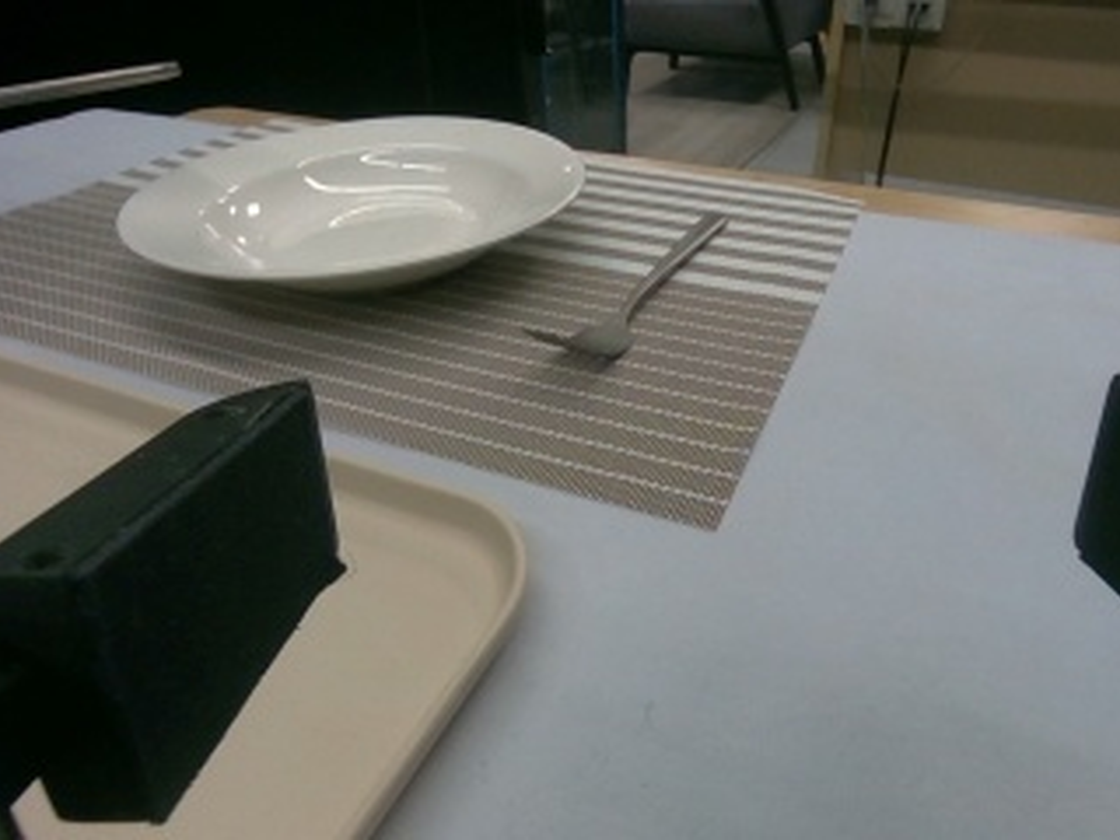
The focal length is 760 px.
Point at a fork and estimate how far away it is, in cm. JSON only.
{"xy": [635, 306], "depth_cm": 33.9}
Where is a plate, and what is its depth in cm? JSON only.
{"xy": [344, 194], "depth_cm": 42.2}
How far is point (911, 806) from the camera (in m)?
0.16
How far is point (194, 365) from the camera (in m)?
0.30
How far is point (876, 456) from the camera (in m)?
0.26
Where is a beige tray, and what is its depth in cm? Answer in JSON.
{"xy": [418, 579], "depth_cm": 20.8}
